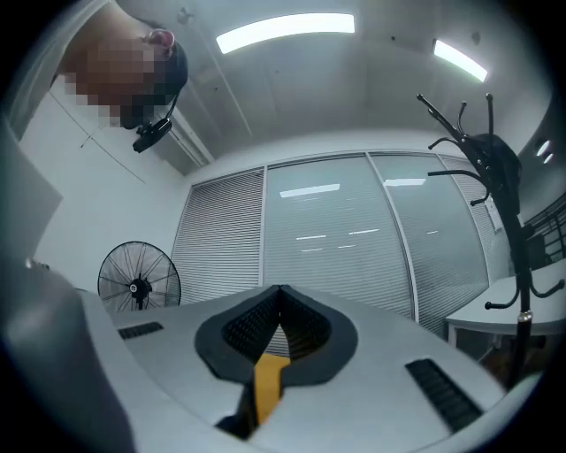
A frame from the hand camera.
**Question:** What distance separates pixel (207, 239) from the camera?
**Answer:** approximately 1.22 m

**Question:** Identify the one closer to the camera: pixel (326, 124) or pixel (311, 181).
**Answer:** pixel (311, 181)

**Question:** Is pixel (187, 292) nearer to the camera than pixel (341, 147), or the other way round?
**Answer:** pixel (187, 292)

